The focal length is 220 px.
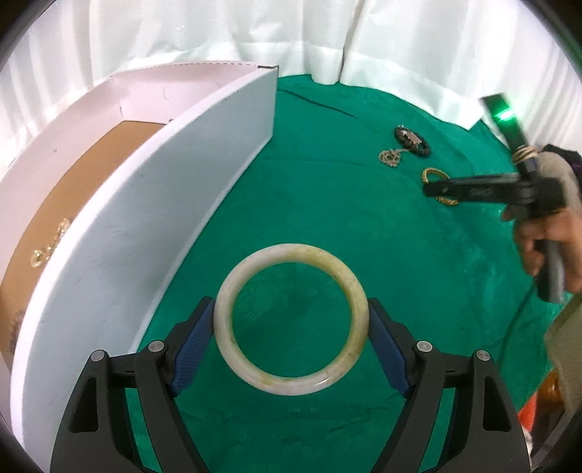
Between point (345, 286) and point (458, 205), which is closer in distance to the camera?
point (345, 286)

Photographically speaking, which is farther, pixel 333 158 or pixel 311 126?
pixel 311 126

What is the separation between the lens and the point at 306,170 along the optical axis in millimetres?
245

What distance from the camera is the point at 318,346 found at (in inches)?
5.91

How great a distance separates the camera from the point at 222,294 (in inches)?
4.42

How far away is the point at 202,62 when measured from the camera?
0.191 m

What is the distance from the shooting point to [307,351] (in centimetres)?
14.7

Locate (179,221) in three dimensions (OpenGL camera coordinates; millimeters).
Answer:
(-80, 14, -149)

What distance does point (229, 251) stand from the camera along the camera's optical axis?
18.3 centimetres

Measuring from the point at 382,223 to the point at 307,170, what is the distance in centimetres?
10.0

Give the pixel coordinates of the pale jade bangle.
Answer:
(291, 320)

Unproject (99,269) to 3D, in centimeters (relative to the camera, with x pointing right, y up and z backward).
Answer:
(-9.7, -1.5, -8.4)

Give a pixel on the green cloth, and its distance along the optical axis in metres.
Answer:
(327, 204), 0.221 metres

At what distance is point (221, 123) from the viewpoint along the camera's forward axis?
0.492 ft

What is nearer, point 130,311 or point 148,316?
point 130,311

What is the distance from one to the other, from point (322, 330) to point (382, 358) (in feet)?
0.258

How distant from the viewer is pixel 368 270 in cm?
18.6

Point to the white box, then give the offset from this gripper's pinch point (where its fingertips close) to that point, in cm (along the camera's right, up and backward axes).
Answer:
[144, 204], offset (-8.1, 5.5, 2.4)

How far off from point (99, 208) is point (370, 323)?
0.143m

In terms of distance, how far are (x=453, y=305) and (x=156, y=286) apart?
26.3 centimetres
